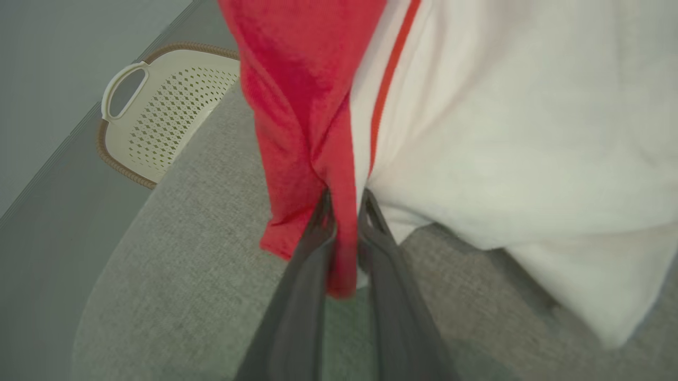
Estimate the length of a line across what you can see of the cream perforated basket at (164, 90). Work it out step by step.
True size ≈ 25.0 cm
Edge pixels: (108, 164), (201, 44)
Size in pixels = √((201 − 108)² + (164 − 44)²) = 152 px
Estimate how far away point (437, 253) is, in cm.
9.7
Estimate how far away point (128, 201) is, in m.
0.50
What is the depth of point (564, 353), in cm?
8.3
